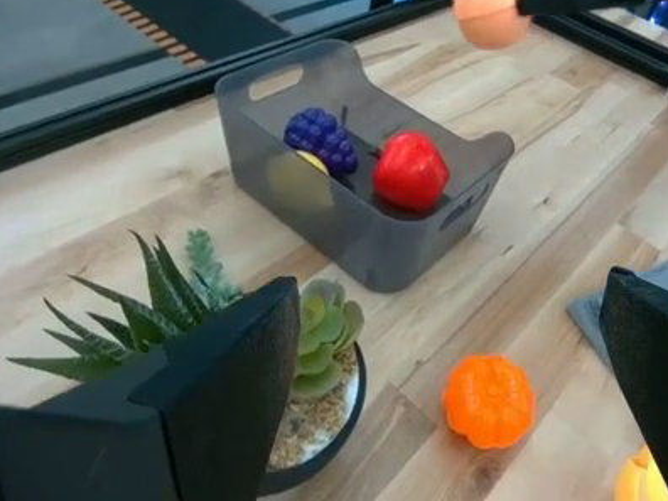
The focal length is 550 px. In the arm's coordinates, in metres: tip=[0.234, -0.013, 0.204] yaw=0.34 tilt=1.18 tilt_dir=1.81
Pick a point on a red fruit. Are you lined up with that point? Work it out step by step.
Red fruit: pixel (412, 174)
Where the gripper would land if lowered straight down: below the image
Error right in the image ≈ 0.041 m
Error up in the image ≈ 0.253 m
Image right, in the arm's axes = (cos(yaw), sin(yaw)) = (cos(0.34), sin(0.34)) = (0.943, 0.333)
Image up, in the arm's axes = (-sin(yaw), cos(yaw)) = (-0.333, 0.943)
Move = error right × image right + error up × image up = 0.041 × (0.943, 0.333) + 0.253 × (-0.333, 0.943) = (-0.046, 0.252) m
Target = tip + move = (0.234, -0.013) + (-0.046, 0.252) = (0.188, 0.239) m
Distance to move = √((-0.046)² + 0.252²) = 0.256 m
Lined up (within 0.02 m)? 0.256 ≥ 0.02, so no
